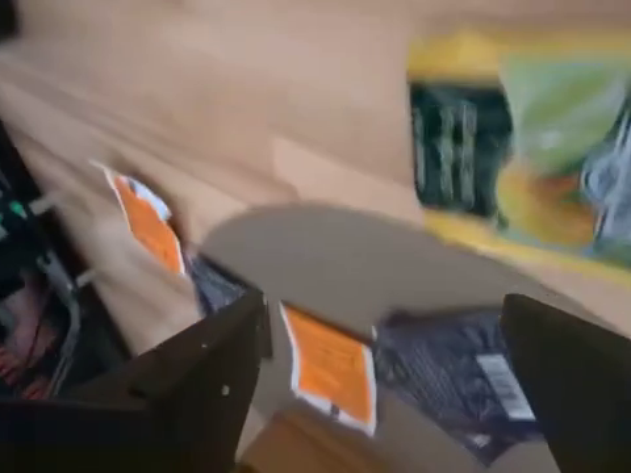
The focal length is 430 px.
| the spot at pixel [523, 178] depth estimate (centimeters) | 11.3 |
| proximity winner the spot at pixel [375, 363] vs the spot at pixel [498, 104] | spot at pixel [498, 104] |
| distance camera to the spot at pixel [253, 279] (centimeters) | 26.0 |
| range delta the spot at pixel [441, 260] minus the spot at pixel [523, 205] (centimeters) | 3.7 |
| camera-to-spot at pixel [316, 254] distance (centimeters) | 20.3 |
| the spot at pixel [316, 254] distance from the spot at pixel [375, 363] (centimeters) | 6.6 |
